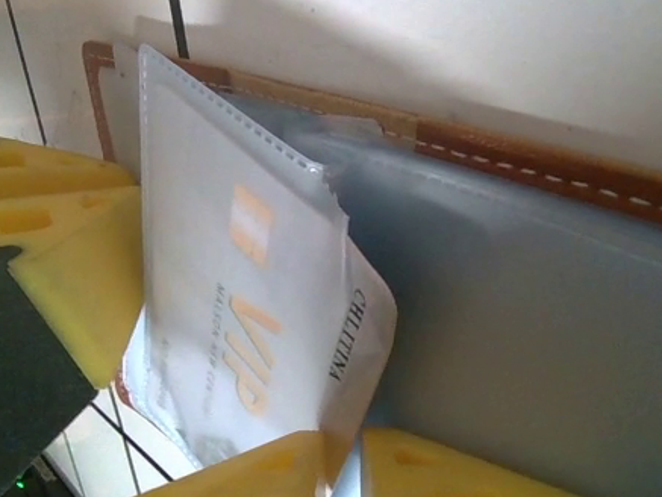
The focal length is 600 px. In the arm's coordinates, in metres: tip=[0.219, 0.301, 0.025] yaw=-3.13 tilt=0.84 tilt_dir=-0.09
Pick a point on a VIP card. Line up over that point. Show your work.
VIP card: at (244, 325)
Where the gripper would land: (343, 460)
Offset right in the picture ≈ -0.023 m
Offset up in the picture ≈ 0.015 m
Picture right, in the arm's axes = (cos(yaw), sin(yaw)) = (cos(-3.13), sin(-3.13)) = (-1.000, -0.012)
Picture up, in the arm's axes = (-sin(yaw), cos(yaw)) = (0.012, -1.000)
Move = offset right × picture right + offset up × picture up = -0.023 × (-1.000, -0.012) + 0.015 × (0.012, -1.000) = (0.023, -0.015) m
Goal = tip + move = (0.219, 0.301) + (0.023, -0.015) = (0.242, 0.286) m
Length of the move = √(0.023² + (-0.015)²) = 0.027 m
Already lined up (within 0.02 m)? 0.027 ≥ 0.02, so no
